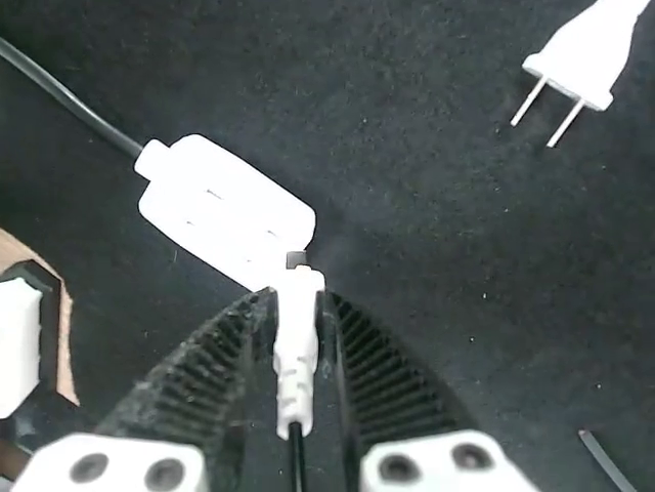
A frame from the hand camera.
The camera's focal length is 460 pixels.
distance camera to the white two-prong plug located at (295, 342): 0.121 m
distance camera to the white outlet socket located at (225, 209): 0.144 m
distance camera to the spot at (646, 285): 0.161 m
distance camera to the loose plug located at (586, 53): 0.122 m
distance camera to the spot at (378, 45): 0.134 m
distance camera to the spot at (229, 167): 0.143 m
